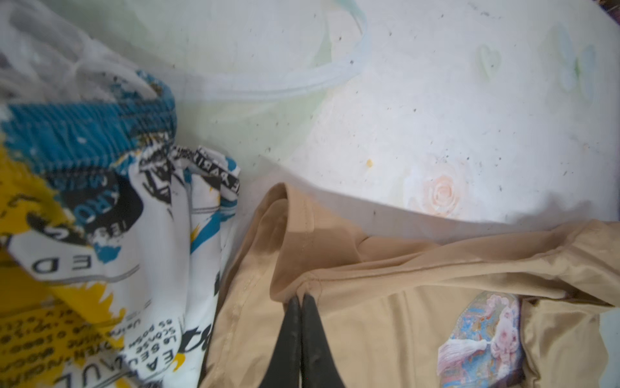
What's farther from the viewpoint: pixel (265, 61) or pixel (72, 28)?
pixel (265, 61)
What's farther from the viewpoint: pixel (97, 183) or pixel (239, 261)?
pixel (239, 261)
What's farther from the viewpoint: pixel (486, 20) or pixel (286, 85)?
pixel (486, 20)
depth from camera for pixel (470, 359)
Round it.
roughly 21 centimeters
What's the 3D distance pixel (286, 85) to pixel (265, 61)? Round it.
roughly 2 centimeters
